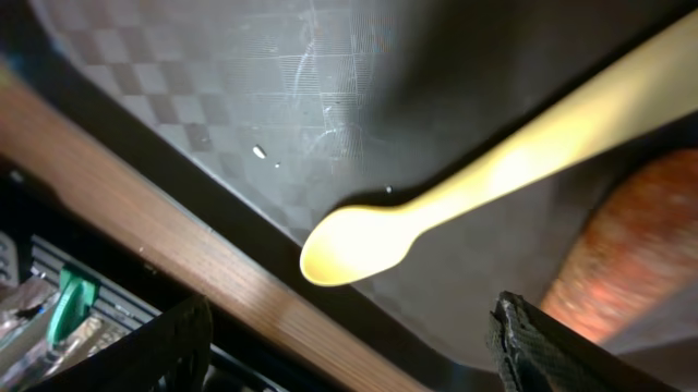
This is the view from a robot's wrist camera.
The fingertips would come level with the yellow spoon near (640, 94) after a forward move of 0.7in.
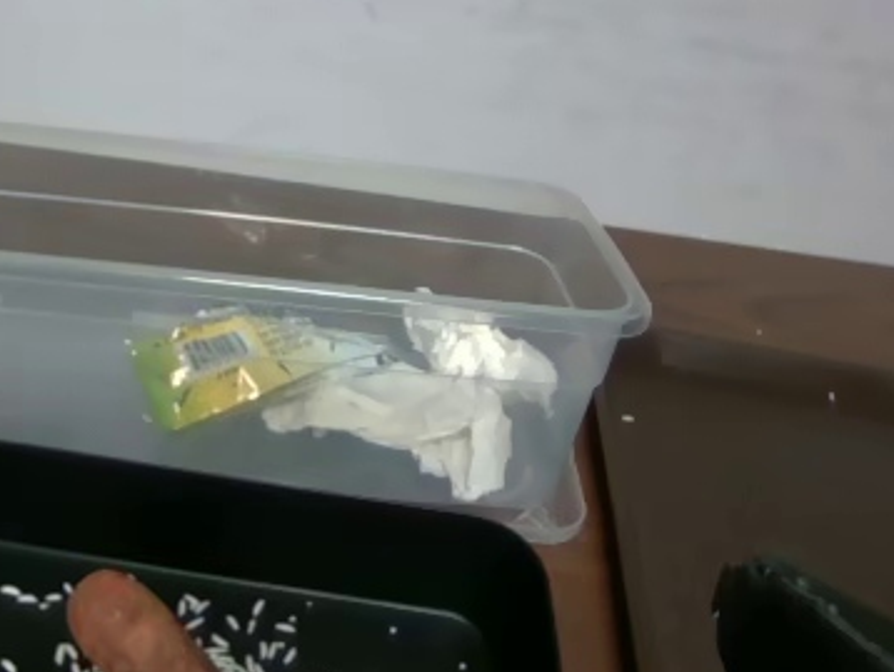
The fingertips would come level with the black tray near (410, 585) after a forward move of 5.8in.
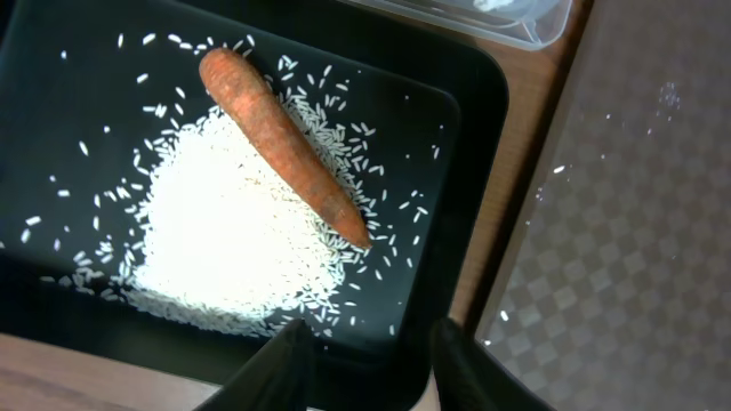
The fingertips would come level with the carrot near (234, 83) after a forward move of 4.4in.
